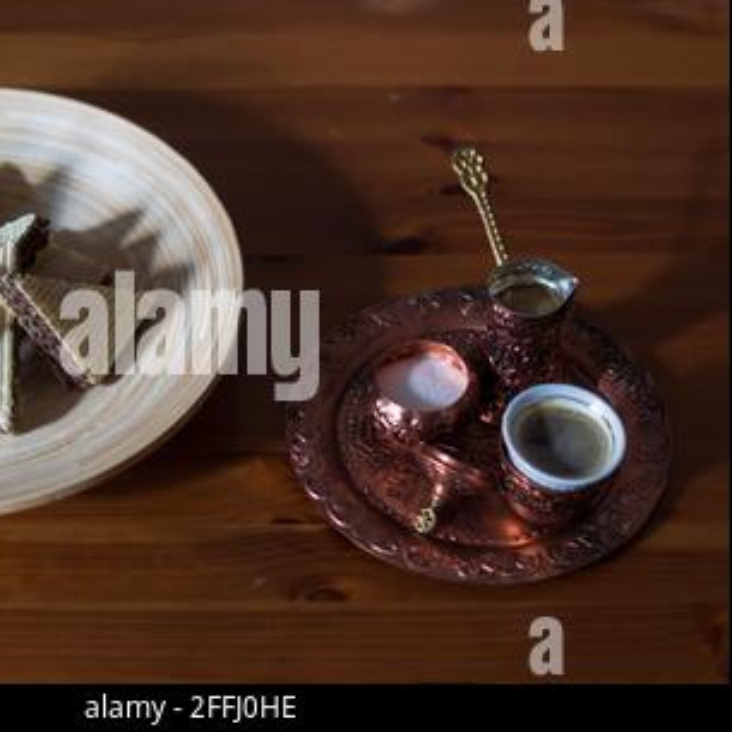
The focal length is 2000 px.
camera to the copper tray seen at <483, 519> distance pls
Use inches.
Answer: 39.5 inches
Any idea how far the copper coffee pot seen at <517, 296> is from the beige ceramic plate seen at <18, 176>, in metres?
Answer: 0.303 metres
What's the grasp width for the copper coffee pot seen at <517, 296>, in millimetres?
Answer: 44 millimetres
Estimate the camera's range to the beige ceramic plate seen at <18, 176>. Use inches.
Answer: 45.1 inches
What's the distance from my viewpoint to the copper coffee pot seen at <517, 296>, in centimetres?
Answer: 101.5 centimetres
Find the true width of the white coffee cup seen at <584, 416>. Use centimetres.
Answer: 6.2 centimetres
